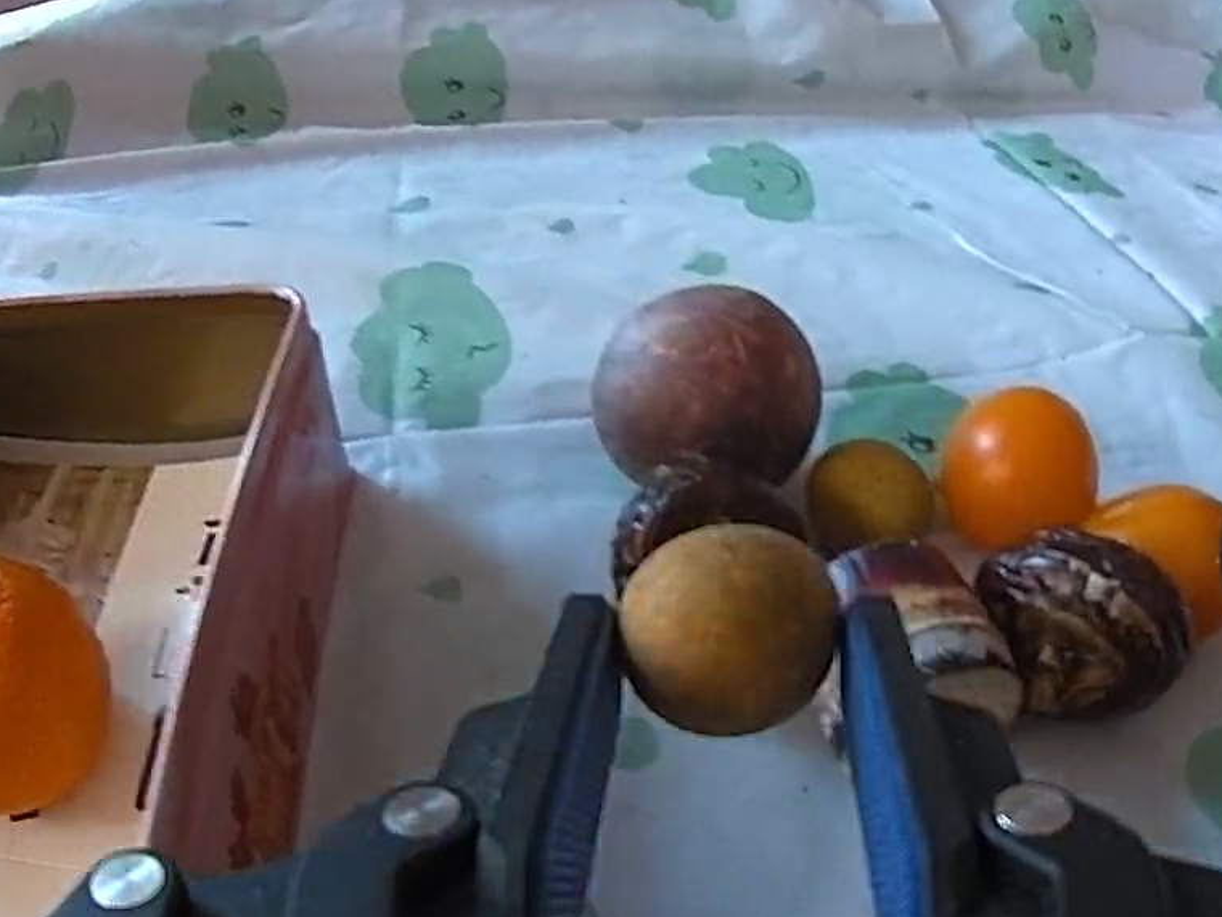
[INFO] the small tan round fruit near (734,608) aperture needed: 2.5cm
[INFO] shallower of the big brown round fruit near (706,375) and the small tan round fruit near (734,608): the small tan round fruit
